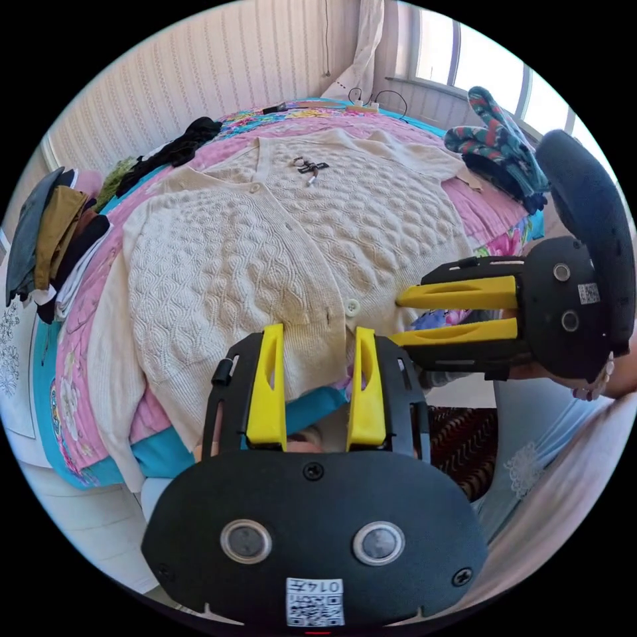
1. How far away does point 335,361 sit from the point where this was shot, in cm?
I'd say 20.2 cm.
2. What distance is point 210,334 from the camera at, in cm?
The camera is 18.3 cm from point 210,334.
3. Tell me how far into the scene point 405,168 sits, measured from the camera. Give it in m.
Approximately 0.298 m.
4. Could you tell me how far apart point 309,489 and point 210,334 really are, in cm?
Somewhere around 18.7 cm.
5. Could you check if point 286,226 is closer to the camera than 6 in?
Nope.
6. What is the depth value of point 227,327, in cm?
Maybe 19.0 cm.
